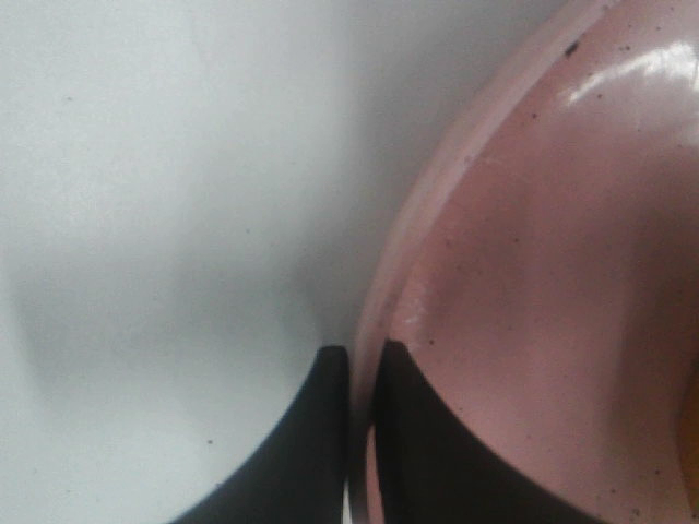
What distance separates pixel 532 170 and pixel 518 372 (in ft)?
0.153

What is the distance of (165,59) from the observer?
97 mm

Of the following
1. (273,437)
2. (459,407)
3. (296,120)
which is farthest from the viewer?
(459,407)

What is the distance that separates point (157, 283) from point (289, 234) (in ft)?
0.092

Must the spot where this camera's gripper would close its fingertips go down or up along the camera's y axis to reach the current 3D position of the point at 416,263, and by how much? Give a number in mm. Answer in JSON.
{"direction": "up", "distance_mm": 27}

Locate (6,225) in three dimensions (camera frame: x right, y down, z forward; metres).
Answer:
(-0.063, -0.003, 0.100)

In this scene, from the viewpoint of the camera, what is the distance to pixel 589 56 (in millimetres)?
106

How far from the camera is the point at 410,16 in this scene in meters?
0.101

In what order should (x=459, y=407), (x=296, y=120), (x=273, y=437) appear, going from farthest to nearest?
(x=459, y=407), (x=296, y=120), (x=273, y=437)

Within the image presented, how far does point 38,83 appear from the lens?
0.311 feet

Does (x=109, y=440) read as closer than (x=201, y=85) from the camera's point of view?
No

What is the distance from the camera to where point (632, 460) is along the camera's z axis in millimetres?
139

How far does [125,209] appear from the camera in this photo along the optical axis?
104mm

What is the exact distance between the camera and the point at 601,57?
10.6 centimetres

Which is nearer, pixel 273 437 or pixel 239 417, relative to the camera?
pixel 273 437

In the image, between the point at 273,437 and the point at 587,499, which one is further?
the point at 587,499

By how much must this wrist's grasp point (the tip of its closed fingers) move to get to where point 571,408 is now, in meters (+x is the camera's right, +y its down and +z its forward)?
(0.053, 0.008, 0.011)

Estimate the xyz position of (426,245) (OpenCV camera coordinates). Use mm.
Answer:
(16, 1, 112)

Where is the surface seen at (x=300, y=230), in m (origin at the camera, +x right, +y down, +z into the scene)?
(-0.010, -0.002, 0.108)

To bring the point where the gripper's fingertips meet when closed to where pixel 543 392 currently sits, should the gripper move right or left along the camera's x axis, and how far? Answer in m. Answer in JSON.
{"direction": "right", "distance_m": 0.045}

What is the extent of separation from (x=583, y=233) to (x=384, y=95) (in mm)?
52

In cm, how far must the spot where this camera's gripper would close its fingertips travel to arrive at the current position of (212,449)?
3.5

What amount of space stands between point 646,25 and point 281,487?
103 mm

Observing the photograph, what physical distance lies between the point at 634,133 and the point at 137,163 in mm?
98

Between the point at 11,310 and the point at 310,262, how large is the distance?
0.058 m

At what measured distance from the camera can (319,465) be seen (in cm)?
7.6

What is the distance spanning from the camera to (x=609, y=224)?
117 millimetres
